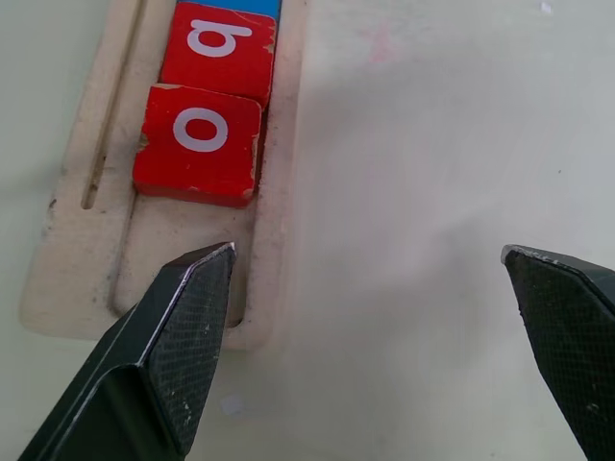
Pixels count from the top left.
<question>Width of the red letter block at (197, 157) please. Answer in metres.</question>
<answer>Around 0.031 m.</answer>
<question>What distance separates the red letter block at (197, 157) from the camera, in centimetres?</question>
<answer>Around 10.3 cm.</answer>
